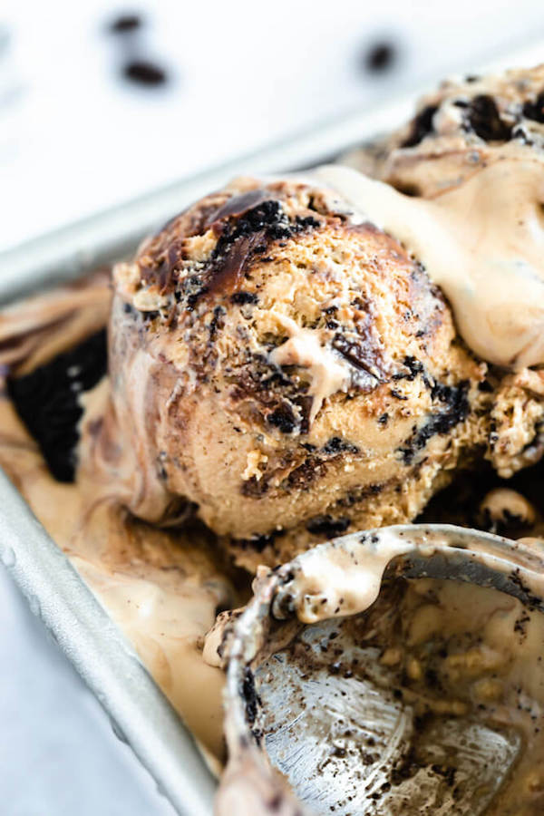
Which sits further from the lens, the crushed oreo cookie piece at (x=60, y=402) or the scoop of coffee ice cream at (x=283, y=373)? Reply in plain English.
Checking the scoop of coffee ice cream at (x=283, y=373) against the crushed oreo cookie piece at (x=60, y=402), the farther from the camera turns out to be the crushed oreo cookie piece.
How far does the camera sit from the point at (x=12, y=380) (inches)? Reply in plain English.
The estimated depth of the point at (x=12, y=380) from the camera is 9.1 inches.
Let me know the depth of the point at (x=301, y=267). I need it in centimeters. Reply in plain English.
The depth of the point at (x=301, y=267) is 19.2 centimeters.
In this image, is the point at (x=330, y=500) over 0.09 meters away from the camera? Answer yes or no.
Yes.
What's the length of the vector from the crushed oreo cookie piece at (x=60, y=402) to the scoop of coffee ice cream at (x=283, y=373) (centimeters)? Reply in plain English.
The straight-line distance between the crushed oreo cookie piece at (x=60, y=402) and the scoop of coffee ice cream at (x=283, y=373) is 5.3 centimeters.
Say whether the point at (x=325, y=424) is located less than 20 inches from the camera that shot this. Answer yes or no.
Yes.
